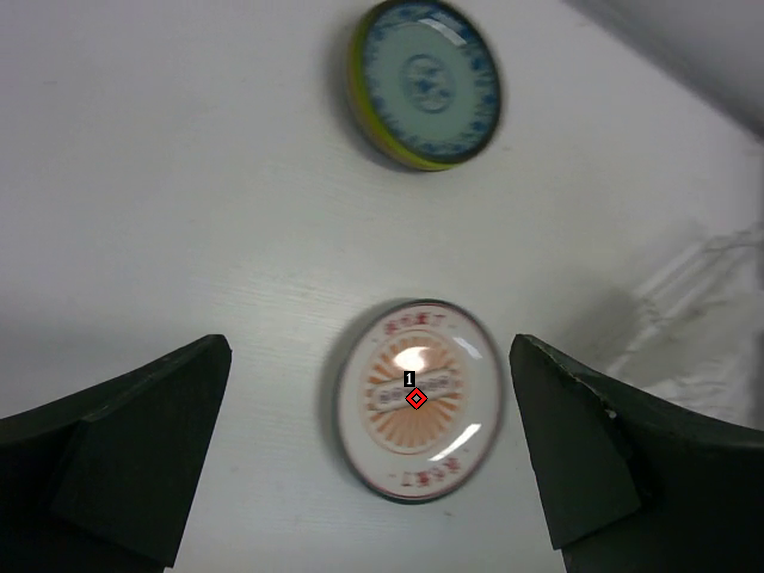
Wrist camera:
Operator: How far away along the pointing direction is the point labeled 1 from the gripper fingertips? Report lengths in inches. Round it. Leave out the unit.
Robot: 4
